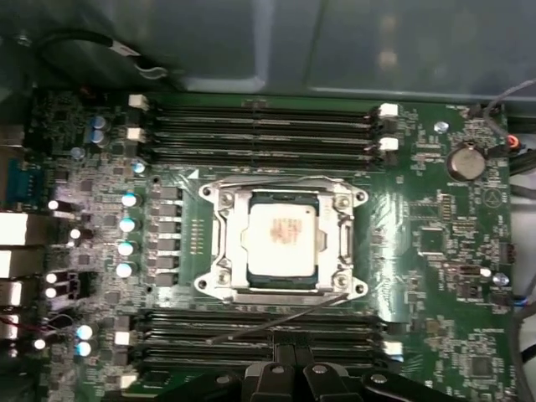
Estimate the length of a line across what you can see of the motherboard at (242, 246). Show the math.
Real size ≈ 28.6 cm
Endpoints: (16, 246), (512, 246)
Apparent size = 512 - 16 = 496 px
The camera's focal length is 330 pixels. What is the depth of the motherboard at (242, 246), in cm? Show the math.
Distance = focal length * real size / apparent size = 330 * 28.6 / 496 = 19.0 cm
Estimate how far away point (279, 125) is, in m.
0.205
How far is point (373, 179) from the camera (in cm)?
20.6
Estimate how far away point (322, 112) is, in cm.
20.6
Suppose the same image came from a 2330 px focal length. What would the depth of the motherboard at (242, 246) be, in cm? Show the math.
Distance = focal length * real size / apparent size = 2330 * 28.6 / 496 = 134.4 cm
